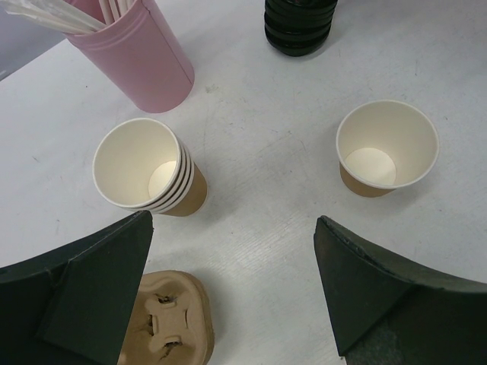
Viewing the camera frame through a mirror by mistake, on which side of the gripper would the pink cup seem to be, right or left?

right

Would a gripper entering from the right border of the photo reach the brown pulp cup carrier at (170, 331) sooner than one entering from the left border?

no

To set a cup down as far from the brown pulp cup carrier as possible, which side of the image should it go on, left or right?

right

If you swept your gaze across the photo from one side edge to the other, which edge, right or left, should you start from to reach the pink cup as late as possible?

right

